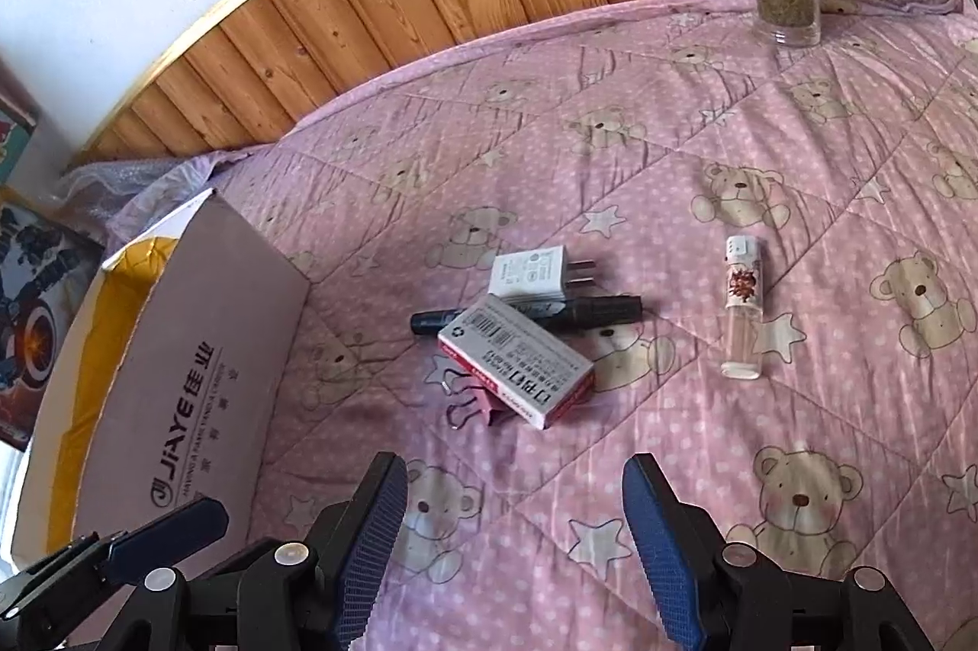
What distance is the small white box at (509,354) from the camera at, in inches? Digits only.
8.7
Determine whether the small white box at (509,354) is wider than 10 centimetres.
no
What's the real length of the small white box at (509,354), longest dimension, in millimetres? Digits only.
71
